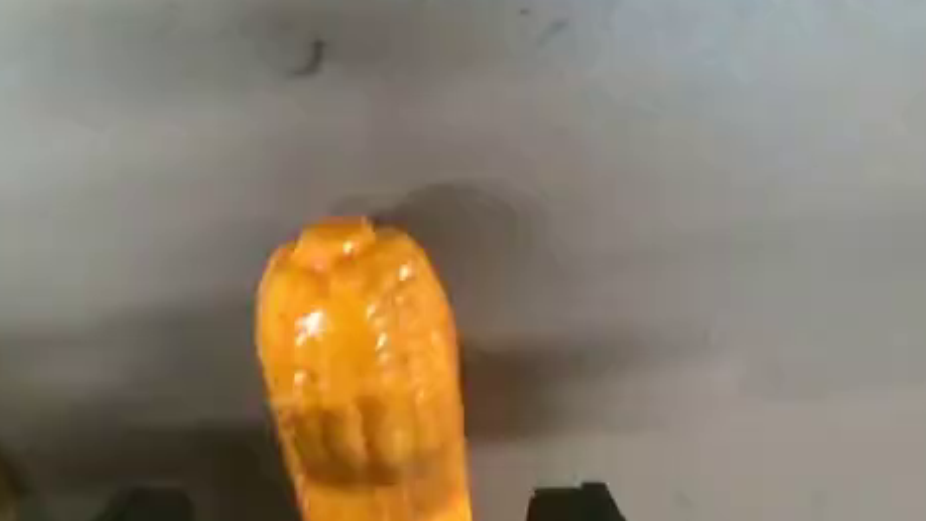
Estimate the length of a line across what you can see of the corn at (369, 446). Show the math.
Real size ≈ 4.4 cm
Opposite edges: (287, 466), (463, 424)
Apparent size = √((463 - 287)² + (466 - 424)²) = 181 px
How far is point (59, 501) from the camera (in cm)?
24.2
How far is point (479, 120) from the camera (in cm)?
19.1
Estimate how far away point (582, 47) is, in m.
0.18
